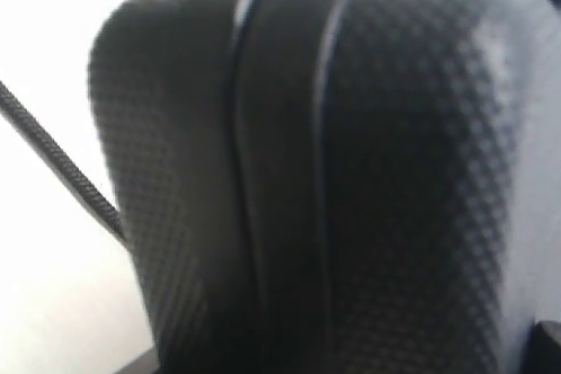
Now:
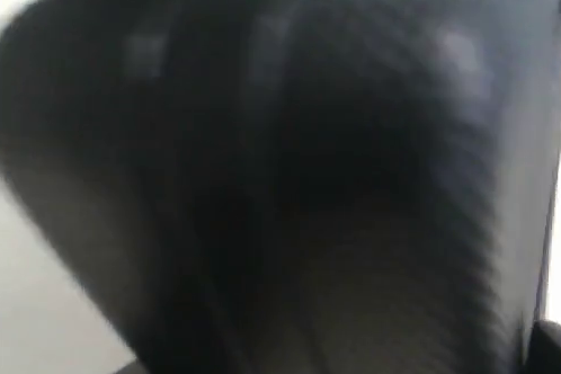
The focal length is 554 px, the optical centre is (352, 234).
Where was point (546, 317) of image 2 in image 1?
out of view
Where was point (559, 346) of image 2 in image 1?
on the gripper
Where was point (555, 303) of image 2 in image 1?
out of view
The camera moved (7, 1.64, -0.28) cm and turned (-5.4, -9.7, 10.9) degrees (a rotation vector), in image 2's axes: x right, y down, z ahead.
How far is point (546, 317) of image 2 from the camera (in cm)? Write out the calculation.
In image 1: out of view, so can't triangulate
Depth ~ 30.6 cm
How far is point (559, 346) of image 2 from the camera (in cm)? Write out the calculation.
In image 1: it moves with the camera, so can't triangulate
Depth ~ 10.3 cm
